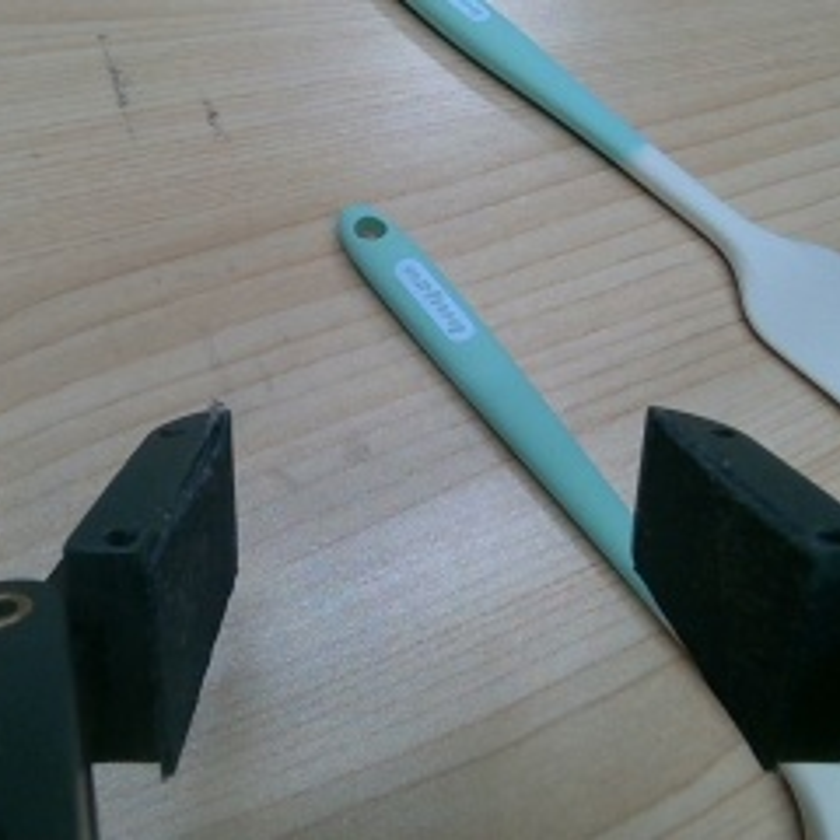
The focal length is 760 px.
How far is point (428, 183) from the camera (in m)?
0.194
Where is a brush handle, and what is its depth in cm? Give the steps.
Location: (435, 316)
Edge pixels: (491, 426), (534, 390)
Size in the image = √((534 − 491)² + (426 − 390)²) = 56 px
True size ≈ 1.2 cm
Distance = focal length × true size / size in the image = 760 × 1.2 / 56 = 16.3 cm
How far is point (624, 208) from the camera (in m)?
0.197
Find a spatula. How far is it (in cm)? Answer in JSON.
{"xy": [834, 320], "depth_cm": 18.4}
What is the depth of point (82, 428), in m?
0.154
